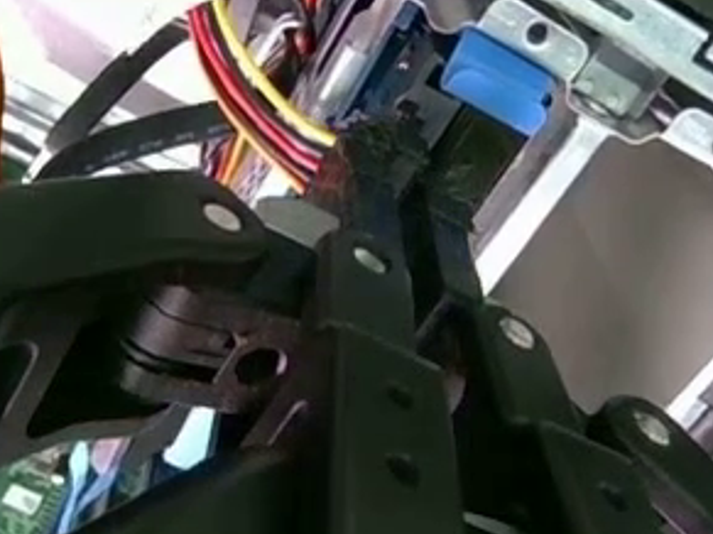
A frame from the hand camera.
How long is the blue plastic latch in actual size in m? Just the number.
0.017
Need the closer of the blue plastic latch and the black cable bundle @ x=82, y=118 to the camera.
blue plastic latch
